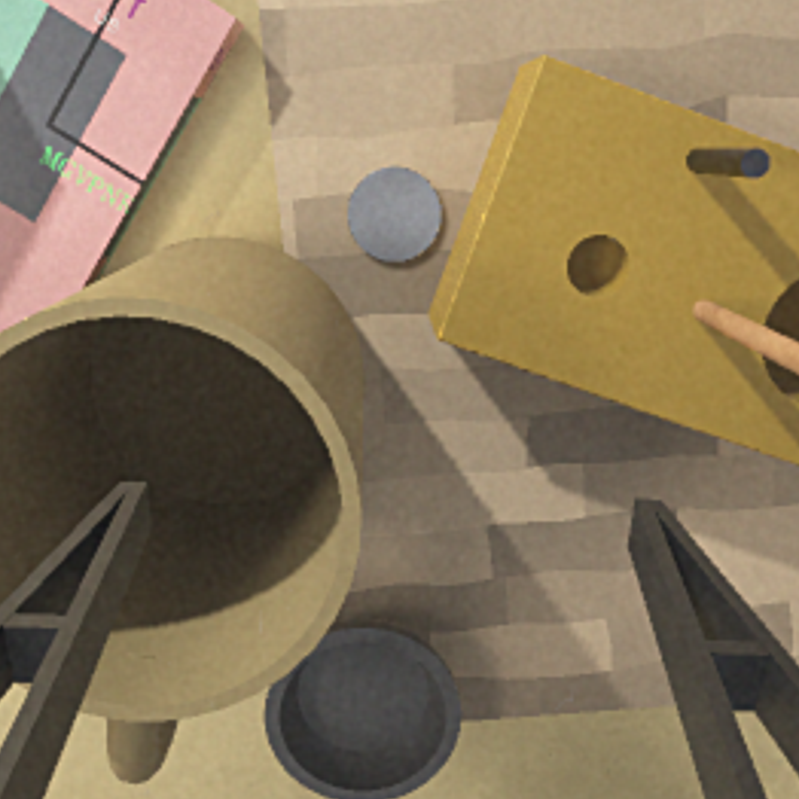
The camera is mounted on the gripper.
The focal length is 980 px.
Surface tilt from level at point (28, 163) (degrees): 0°
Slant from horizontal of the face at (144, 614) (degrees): 90°
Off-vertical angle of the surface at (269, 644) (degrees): 1°
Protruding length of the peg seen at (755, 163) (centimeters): 3.3 cm
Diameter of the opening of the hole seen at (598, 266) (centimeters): 1.4 cm
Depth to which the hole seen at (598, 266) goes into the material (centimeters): 1.1 cm
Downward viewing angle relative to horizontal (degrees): 75°
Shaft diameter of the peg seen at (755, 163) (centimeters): 0.6 cm
